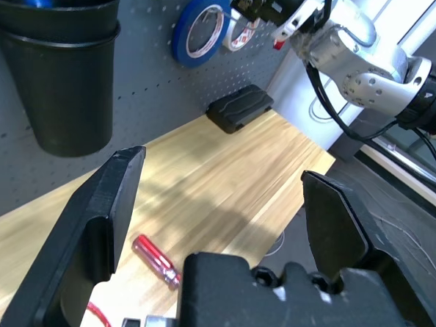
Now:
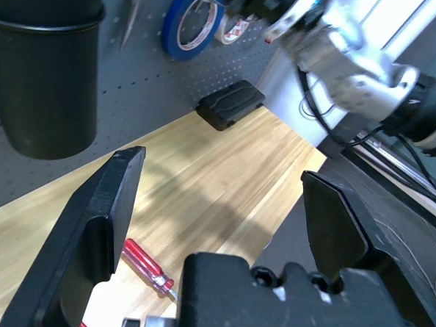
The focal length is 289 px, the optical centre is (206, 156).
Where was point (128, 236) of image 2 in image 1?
[140, 233]
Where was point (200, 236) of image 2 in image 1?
[208, 235]
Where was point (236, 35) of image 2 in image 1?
[243, 42]
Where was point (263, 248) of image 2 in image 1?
[268, 247]
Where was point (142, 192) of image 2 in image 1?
[154, 192]
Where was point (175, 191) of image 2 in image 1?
[185, 191]
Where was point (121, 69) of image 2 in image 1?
[134, 76]
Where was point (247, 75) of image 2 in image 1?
[256, 79]
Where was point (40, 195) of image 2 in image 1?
[60, 194]
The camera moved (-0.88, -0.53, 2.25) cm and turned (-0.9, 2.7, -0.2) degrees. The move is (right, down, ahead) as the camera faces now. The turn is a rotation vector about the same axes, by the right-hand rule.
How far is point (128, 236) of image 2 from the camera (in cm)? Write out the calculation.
Match in image 1: (140, 233)
Lens distortion: small
With the camera's turn undone = (140, 233) rotated by (0.9, -2.7, 0.2) degrees = (126, 229)
Shift in y = 229 - 236 = -7 px, too small to triangulate
Estimated depth ≈ 40.6 cm
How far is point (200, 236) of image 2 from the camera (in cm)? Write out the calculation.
Match in image 1: (208, 235)
Lens distortion: small
With the camera's turn undone = (208, 235) rotated by (0.9, -2.7, 0.2) degrees = (194, 230)
Shift in x = 194 - 200 = -6 px, too small to triangulate
Estimated depth ≈ 44.0 cm
